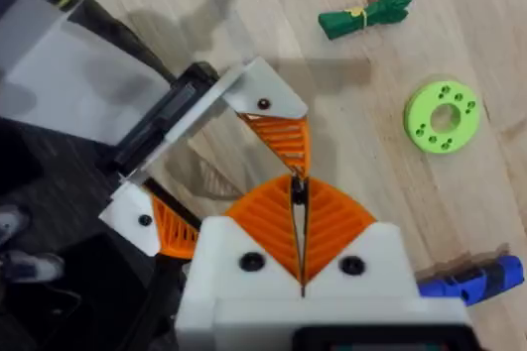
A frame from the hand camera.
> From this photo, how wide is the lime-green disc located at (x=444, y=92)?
Looks like 8.9 cm.
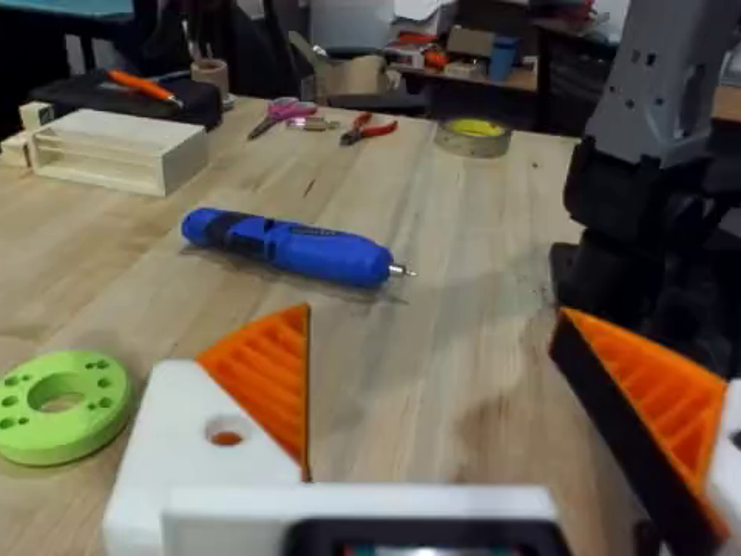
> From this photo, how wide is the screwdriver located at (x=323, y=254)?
Looks like 4.4 cm.
